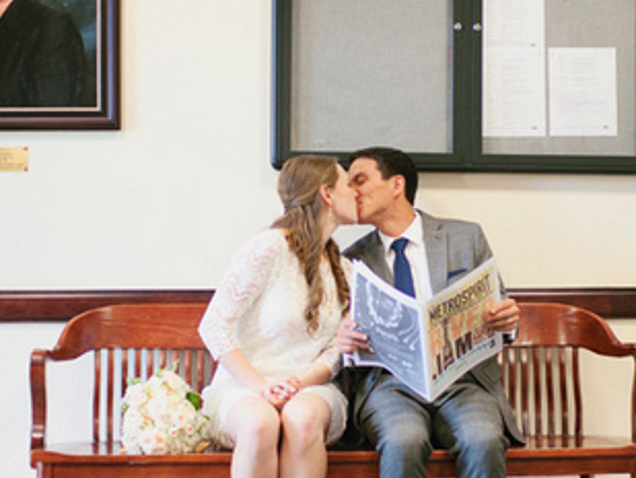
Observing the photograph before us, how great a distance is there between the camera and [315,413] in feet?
8.99

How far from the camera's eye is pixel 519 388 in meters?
3.27

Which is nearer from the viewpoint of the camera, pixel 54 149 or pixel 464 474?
pixel 464 474

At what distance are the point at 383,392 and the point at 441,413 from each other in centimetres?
18

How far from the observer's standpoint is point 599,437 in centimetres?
298

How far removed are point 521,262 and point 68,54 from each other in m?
1.60

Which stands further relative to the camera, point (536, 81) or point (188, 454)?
point (536, 81)

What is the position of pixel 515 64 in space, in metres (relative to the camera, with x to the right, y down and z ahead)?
(0.65, -0.57, 3.32)

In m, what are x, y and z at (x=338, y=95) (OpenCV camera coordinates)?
(0.07, -0.46, 3.32)

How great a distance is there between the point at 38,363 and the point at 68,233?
556 millimetres

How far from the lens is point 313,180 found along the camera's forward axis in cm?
296

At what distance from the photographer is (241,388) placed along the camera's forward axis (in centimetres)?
287

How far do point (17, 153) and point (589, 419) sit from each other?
2040 mm

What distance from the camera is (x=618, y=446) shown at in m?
2.82

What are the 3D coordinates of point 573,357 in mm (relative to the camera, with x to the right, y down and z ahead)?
(812, 377, 3214)

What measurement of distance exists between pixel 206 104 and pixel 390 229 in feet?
2.46

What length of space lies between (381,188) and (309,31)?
2.05 ft

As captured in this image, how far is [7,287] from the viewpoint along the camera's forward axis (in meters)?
3.37

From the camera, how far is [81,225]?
336cm

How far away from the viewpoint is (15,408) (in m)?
3.38
